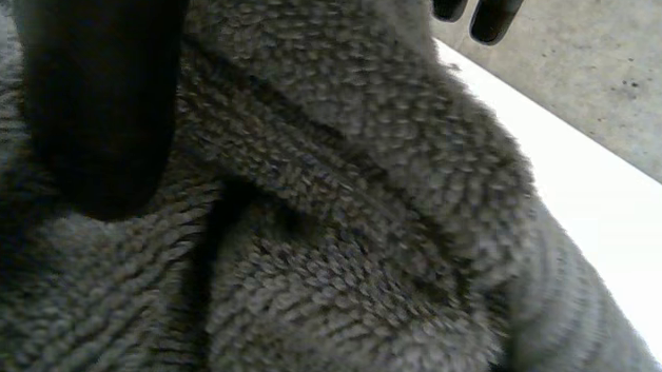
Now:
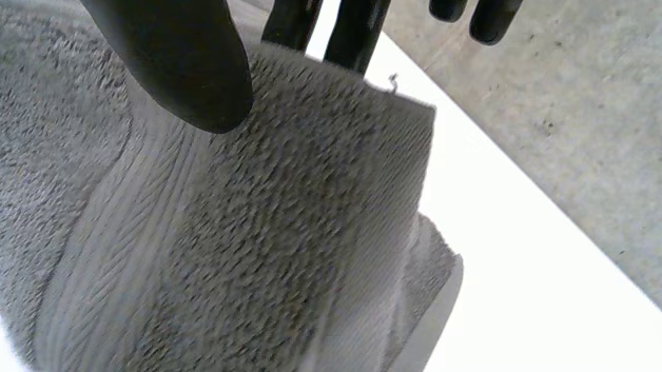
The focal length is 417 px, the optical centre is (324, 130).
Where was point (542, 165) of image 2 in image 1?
[632, 137]
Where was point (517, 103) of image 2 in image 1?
[582, 66]
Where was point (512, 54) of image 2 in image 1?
[566, 7]
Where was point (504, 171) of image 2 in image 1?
[585, 152]
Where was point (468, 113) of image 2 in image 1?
[521, 89]
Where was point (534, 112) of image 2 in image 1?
[609, 72]
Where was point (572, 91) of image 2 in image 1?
[657, 36]
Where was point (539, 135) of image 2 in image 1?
[620, 100]
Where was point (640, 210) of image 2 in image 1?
out of view
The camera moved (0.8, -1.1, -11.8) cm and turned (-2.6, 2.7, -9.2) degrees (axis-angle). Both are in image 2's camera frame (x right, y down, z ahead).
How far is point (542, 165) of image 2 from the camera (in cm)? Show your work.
Match in image 1: (632, 137)
Lens distortion: small
With the camera's turn undone = (632, 137) rotated by (2.6, -2.7, 9.2) degrees = (599, 164)
Disparity in x = 599 − 542 = 57 px
Pixels from centre = 599 − 324 = 275 px
Depth = (focal length × move right − pixels from centre × move ahead) ÷ disparity = (417 × 0.8 − 275 × (-11.8)) ÷ 57 = (333.6 − (-3245)) ÷ 57 = 3578.6 ÷ 57 = 62.8 cm
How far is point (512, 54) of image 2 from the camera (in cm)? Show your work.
Match in image 1: (566, 7)
Lens distortion: small
With the camera's turn undone = (566, 7) rotated by (2.6, -2.7, 9.2) degrees = (561, 28)
Disparity in x = 561 − 512 = 49 px
Pixels from centre = 561 − 324 = 237 px
Depth = (focal length × move right − pixels from centre × move ahead) ÷ disparity = (417 × 0.8 − 237 × (-11.8)) ÷ 49 = (333.6 − (-2796.6)) ÷ 49 = 3130.2 ÷ 49 = 63.9 cm
